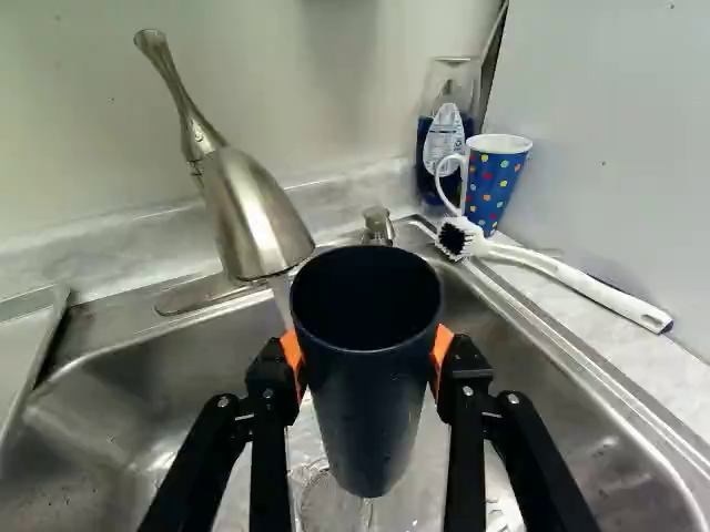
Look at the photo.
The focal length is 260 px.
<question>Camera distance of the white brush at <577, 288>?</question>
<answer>350 millimeters</answer>
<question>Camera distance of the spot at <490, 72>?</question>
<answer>440 millimeters</answer>
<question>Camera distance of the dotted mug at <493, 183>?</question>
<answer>386 millimeters</answer>
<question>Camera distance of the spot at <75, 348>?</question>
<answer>310 millimeters</answer>
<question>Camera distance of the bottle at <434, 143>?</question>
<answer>431 millimeters</answer>
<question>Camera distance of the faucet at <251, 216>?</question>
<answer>143 millimeters</answer>
